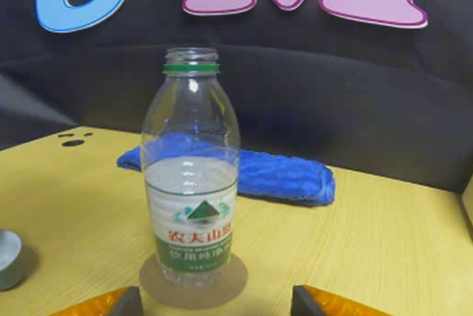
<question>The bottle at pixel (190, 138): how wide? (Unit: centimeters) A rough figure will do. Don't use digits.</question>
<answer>Six centimetres.</answer>
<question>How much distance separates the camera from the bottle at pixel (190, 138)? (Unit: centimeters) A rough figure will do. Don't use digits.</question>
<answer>Sixteen centimetres.</answer>
